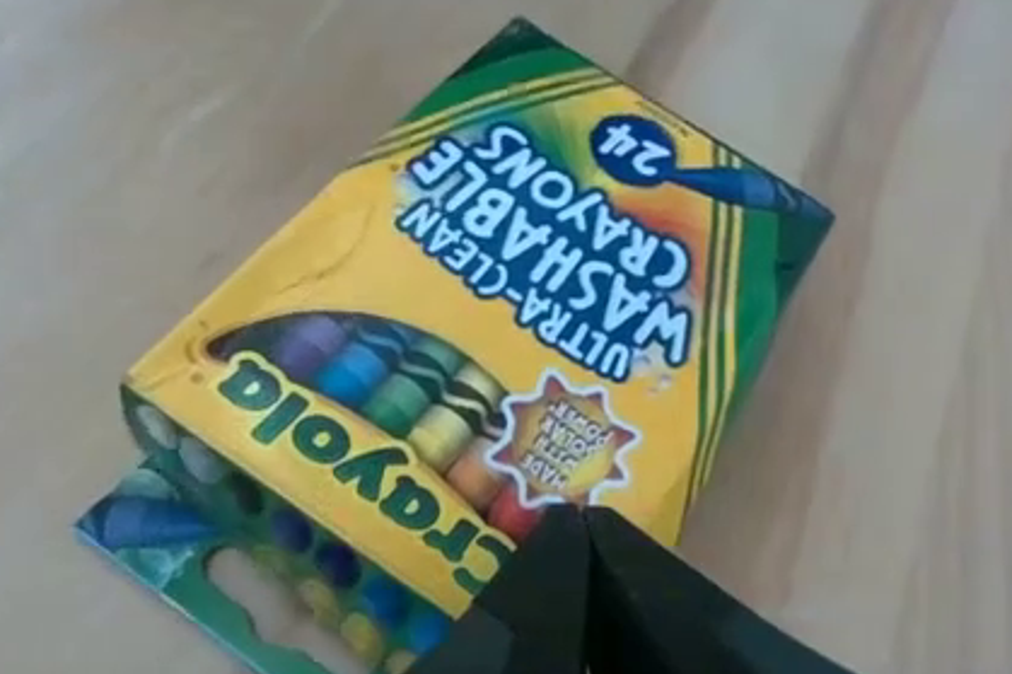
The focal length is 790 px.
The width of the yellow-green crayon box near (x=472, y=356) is 10.8 cm.
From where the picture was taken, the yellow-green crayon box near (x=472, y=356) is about 12.1 cm away.
